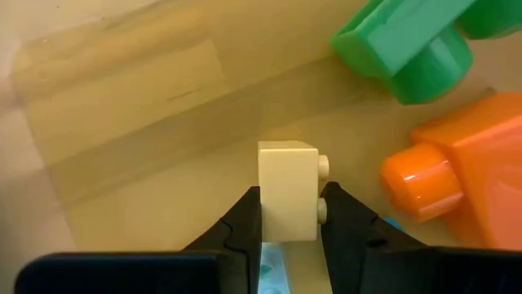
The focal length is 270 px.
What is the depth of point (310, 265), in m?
0.13
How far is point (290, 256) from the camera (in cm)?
12.8
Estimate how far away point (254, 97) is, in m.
0.11
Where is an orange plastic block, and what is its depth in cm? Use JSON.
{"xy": [457, 184], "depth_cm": 8.7}
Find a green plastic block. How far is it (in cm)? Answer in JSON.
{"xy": [408, 45], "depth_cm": 7.5}
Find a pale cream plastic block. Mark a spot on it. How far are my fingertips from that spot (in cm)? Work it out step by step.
Where the fingertips would meet: pixel (287, 195), depth ≈ 11.0 cm
Pale cream plastic block: pixel (287, 192), depth ≈ 8.8 cm
Forward = object depth - fingertip depth = 8.8 - 11.0 = -2.2 cm
Right of the fingertips ≈ -0.2 cm
Down from the fingertips ≈ -0.5 cm
Total distance = √(forward² + right² + down²) = √((-2.2)² + (-0.2)² + (-0.5)²) = 2.3 cm
